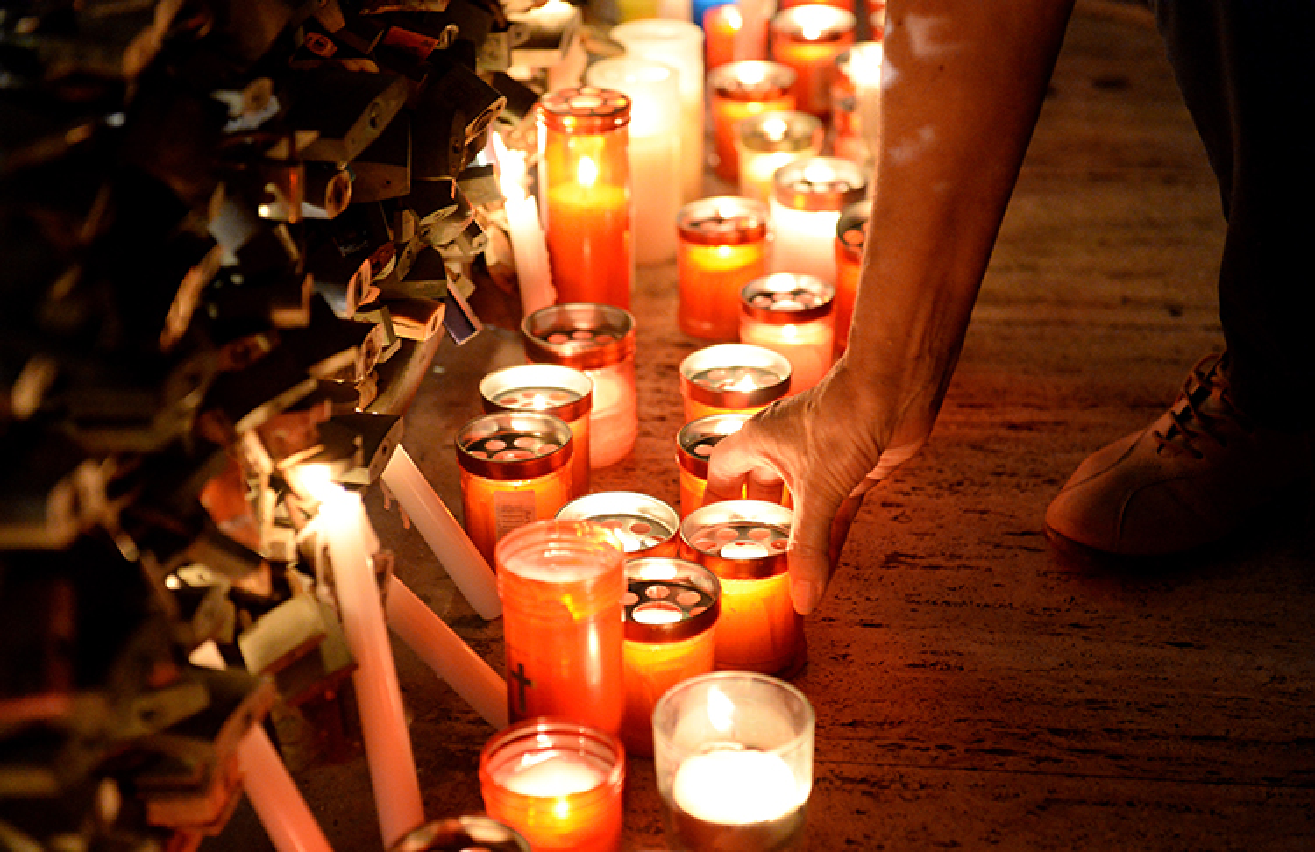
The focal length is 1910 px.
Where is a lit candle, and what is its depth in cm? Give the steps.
Pixel: (586, 193)
Endpoints: (579, 86), (595, 300)
Size in pixels = sqrt((595 - 579)^2 + (300 - 86)^2) = 215 px
Real size: about 13.5 cm
Distance from the camera = focal length * real size / size in pixels = 1910 * 13.5 / 215 = 119.9 cm
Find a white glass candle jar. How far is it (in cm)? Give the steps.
Pixel: (649, 148)
Endpoints: (637, 56), (663, 262)
Size in pixels = sqrt((663 - 637)^2 + (262 - 56)^2) = 208 px
Real size: about 14.3 cm
Distance from the camera = focal length * real size / size in pixels = 1910 * 14.3 / 208 = 131.3 cm
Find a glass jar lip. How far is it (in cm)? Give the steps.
Pixel: (579, 335)
Endpoints: (521, 335), (633, 335)
Size in pixels = 633 - 521 = 112 px
Real size: about 6.5 cm
Distance from the camera = focal length * real size / size in pixels = 1910 * 6.5 / 112 = 110.8 cm
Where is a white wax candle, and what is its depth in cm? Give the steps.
Pixel: (370, 663)
Endpoints: (332, 484), (402, 835)
Size in pixels = sqrt((402 - 332)^2 + (835 - 484)^2) = 358 px
Real size: about 15.5 cm
Distance from the camera = focal length * real size / size in pixels = 1910 * 15.5 / 358 = 82.7 cm
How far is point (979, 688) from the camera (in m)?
0.930
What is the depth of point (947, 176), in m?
0.860
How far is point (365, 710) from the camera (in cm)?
83.1
